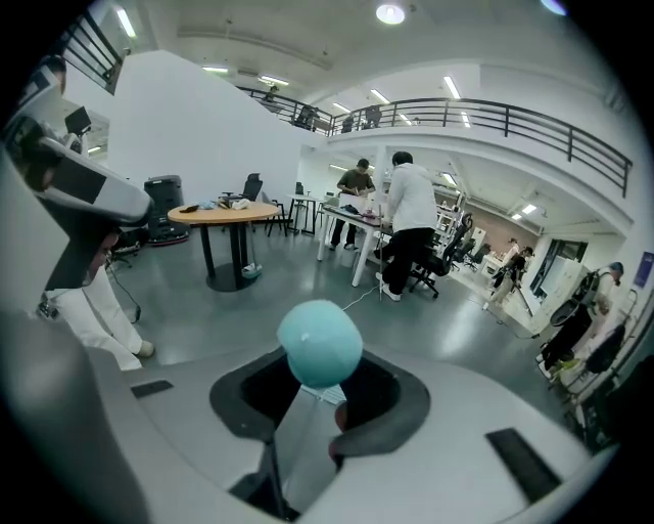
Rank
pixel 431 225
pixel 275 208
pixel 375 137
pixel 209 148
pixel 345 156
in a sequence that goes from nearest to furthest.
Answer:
pixel 431 225, pixel 275 208, pixel 209 148, pixel 375 137, pixel 345 156

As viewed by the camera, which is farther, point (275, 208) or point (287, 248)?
point (287, 248)

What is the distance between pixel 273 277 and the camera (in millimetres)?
1629

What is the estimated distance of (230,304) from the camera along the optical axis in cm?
117.5

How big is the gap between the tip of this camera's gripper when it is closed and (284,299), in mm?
1351

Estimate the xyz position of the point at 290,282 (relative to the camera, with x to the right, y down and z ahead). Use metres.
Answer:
(-0.384, 0.212, 1.605)

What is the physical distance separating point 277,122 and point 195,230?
8.724 feet

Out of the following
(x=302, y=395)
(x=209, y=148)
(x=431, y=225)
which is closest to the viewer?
(x=302, y=395)

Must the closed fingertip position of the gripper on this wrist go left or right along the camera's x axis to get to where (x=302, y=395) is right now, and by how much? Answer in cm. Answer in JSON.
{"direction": "left", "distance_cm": 12.6}

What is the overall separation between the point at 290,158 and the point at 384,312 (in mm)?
3293

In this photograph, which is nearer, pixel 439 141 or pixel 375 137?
pixel 439 141

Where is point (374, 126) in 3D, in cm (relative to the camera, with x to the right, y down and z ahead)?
(125.6, -360.7, 319.7)

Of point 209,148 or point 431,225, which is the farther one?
point 209,148

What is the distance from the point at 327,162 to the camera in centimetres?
512.7

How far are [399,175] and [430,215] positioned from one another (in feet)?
1.504

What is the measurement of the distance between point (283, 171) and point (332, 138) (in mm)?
2356

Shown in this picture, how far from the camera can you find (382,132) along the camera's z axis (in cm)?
283.3

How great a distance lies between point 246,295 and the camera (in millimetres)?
1312

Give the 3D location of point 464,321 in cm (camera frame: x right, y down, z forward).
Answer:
(168.6, 72.1, 145.4)

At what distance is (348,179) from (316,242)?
123.6 centimetres

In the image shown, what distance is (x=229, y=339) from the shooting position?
2.946 ft

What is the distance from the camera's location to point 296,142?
2724 millimetres

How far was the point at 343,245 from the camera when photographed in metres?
2.970

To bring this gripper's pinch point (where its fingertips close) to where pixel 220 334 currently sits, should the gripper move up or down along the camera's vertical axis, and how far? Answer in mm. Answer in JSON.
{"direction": "down", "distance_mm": 451}

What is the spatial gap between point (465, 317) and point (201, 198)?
462.8 cm

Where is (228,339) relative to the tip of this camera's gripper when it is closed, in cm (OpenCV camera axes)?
(-67.2, 47.3, 79.0)

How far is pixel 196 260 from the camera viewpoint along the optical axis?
161.6 cm
